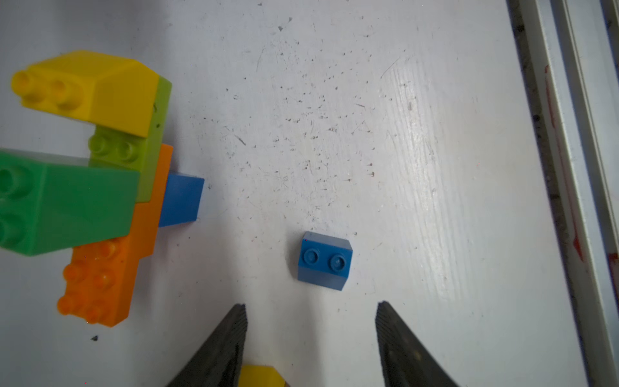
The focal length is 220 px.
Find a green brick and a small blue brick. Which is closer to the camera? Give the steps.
Green brick: pixel (67, 203), depth: about 8.6 cm
Small blue brick: pixel (325, 258), depth: about 13.4 cm
Compare the depths: 8.6 < 13.4
Closer to the camera: green brick
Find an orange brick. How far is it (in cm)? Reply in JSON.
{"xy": [100, 273], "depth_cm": 11.3}
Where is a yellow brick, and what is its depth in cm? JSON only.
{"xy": [100, 89], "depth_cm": 8.7}
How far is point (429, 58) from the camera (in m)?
0.157
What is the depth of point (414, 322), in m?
0.153
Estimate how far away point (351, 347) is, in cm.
15.7
